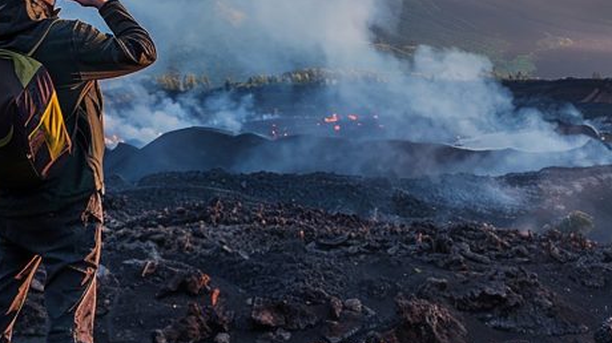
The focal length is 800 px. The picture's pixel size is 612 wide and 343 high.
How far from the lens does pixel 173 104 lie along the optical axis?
5440cm

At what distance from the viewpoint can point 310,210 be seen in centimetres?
2067

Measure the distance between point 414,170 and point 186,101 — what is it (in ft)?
87.3

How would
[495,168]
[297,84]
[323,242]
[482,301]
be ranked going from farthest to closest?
[297,84], [495,168], [323,242], [482,301]

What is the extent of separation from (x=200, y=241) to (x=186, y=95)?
47.0 m

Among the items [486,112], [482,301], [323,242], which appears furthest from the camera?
[486,112]

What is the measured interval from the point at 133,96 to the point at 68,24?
55.3m

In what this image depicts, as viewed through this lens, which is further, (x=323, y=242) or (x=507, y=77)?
(x=507, y=77)

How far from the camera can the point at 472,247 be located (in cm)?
1289

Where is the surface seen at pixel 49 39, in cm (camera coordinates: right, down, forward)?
(-107, -57, 361)

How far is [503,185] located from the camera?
27.1 metres

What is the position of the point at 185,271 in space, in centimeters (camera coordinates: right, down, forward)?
(-142, 121, 1034)

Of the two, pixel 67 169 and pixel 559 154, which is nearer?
pixel 67 169

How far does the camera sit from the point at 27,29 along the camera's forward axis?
11.9ft

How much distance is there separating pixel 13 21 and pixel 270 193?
23.6 m

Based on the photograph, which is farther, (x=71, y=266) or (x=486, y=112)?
(x=486, y=112)

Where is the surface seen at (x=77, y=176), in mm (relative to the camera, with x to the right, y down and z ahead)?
(-953, 10, 3665)

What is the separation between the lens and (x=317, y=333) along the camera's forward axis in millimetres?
9417

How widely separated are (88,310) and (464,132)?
38744mm

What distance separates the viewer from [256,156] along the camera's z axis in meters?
35.0

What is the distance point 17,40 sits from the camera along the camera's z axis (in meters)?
3.59

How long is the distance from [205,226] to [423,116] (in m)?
31.4

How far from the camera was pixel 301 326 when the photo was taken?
372 inches
